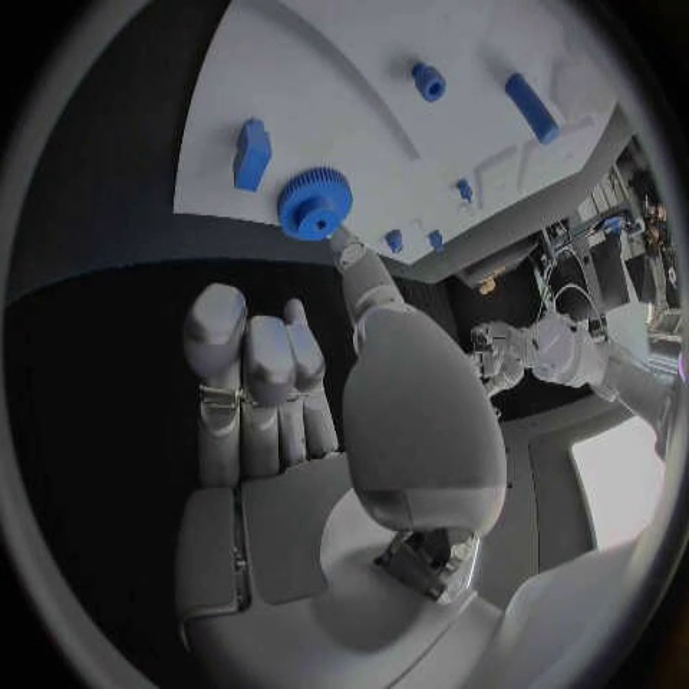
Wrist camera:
Camera distance of the blue gear? (Use 'null' if it's out of view.) -> Around 12.2 cm.
